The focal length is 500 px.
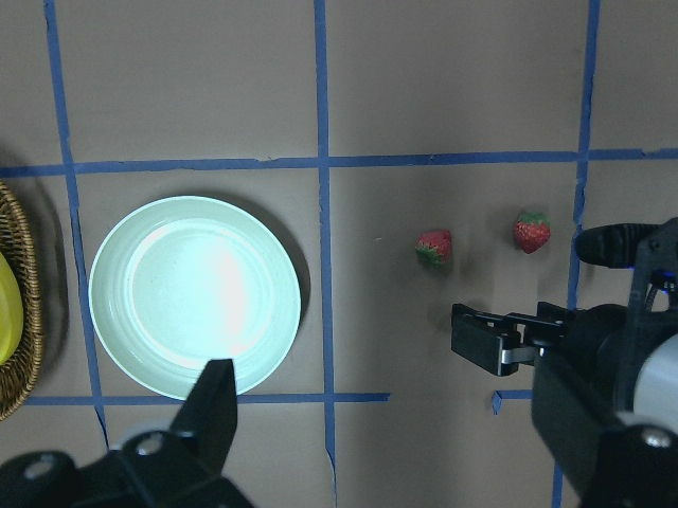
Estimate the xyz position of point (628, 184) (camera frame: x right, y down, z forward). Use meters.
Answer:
(0.260, -0.062, 0.457)

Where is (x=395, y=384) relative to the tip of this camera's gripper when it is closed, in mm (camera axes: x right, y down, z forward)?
(37, 95, 340)

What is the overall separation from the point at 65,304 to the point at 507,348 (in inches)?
16.36

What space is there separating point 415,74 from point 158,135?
23.9cm

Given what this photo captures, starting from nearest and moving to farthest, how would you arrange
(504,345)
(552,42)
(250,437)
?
(504,345) → (552,42) → (250,437)

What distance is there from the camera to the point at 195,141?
17.82 inches

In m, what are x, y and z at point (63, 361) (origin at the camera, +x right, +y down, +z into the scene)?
(-0.287, 0.110, 0.498)

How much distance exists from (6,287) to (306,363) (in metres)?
0.283

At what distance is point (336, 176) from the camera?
0.458 m

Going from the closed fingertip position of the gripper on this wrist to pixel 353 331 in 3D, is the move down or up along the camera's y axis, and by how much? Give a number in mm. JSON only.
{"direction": "down", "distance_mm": 40}

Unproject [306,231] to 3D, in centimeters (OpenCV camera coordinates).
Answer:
(-3.9, -2.0, 46.8)

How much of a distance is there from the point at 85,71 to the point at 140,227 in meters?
0.146

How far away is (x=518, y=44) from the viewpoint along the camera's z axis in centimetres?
43.4

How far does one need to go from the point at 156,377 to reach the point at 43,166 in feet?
0.738

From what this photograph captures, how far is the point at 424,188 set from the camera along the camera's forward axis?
460 mm

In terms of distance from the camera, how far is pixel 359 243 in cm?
47.1

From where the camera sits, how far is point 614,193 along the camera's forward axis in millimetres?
459

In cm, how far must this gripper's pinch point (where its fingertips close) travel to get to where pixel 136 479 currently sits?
8.5

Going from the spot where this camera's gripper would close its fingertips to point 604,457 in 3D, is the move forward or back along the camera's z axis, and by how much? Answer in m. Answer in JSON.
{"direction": "back", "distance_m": 0.052}

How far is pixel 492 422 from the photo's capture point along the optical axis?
1.665 feet

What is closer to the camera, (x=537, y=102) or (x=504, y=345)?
(x=504, y=345)

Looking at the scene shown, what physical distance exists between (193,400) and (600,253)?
25.6 cm

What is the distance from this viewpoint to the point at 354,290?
18.89 inches

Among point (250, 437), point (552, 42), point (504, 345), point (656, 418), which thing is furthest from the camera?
point (250, 437)

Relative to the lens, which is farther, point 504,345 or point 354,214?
point 354,214

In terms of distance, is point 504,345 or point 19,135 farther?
point 19,135

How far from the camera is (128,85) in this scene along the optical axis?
0.443m
